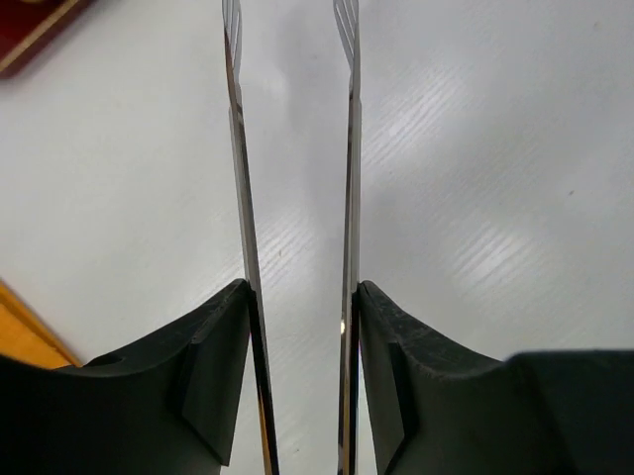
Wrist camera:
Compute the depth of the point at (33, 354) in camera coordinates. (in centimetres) 26.6
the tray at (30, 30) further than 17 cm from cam Yes.
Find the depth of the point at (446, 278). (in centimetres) 25.0
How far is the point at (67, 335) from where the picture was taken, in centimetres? 27.1
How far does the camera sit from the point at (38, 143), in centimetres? 26.5
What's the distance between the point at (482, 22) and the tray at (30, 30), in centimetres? 28.9
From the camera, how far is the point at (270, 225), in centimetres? 25.6
